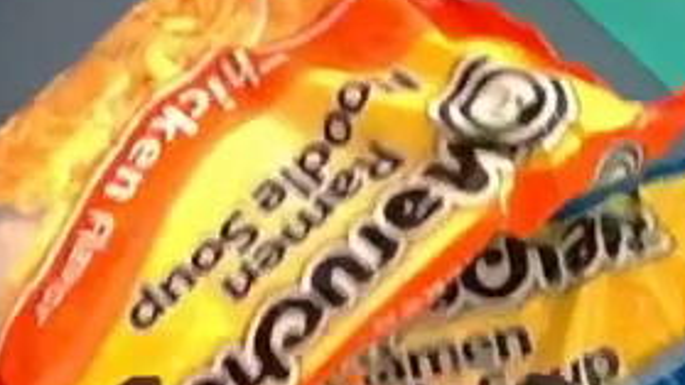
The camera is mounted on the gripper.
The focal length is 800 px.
**Of the spot at pixel (236, 344) and the spot at pixel (580, 236), is the latter farther from the camera?
Options: Yes | No**
Yes

**Of the spot at pixel (121, 55) and the spot at pixel (89, 361), is the latter farther from the camera?
Options: Yes | No**
No

**What's the camera depth reading for the spot at pixel (74, 337)?
Options: 71 mm | 135 mm**
135 mm

**In this picture, how far from the camera is the spot at pixel (298, 221)?
Options: 60 mm | 132 mm**
132 mm

